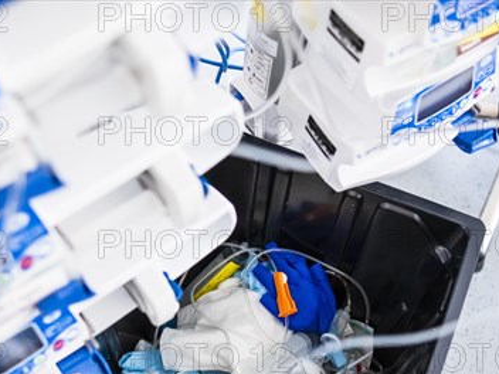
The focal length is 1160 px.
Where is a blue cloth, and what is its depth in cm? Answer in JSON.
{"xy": [301, 292], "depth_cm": 142.3}
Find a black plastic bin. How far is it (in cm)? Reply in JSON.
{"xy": [401, 298], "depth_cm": 142.7}
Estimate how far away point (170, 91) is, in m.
0.985
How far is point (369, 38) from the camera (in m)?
1.132
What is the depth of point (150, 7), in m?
0.987
